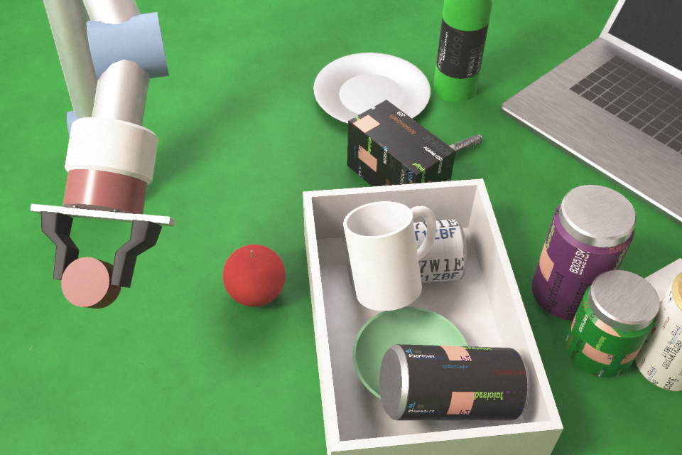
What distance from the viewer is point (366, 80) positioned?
1075 millimetres

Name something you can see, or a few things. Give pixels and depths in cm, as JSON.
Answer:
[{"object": "mug", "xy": [388, 254], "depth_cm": 71.1}, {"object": "jar", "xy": [582, 247], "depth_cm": 73.2}]

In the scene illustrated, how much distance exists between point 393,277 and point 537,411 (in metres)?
0.178

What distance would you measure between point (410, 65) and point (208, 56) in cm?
29.3

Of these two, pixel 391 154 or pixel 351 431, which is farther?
pixel 391 154

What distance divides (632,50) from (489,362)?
0.638 m

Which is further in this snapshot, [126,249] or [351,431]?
[351,431]

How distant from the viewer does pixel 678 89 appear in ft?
3.467

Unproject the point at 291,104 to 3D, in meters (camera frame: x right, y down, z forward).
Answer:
(-0.067, -0.168, 1.047)

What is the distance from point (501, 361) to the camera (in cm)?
68.5

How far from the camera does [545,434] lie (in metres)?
0.663

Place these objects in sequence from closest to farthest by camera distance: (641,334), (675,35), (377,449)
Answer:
(377,449)
(641,334)
(675,35)

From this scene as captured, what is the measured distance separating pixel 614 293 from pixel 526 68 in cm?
47.9

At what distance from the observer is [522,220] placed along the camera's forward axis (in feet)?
2.997

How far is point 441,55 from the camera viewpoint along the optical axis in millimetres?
1015

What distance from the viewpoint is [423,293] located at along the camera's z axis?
837 millimetres

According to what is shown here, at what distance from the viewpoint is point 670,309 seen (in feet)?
2.309

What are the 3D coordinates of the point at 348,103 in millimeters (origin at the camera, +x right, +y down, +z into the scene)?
(10, -168, 1043)
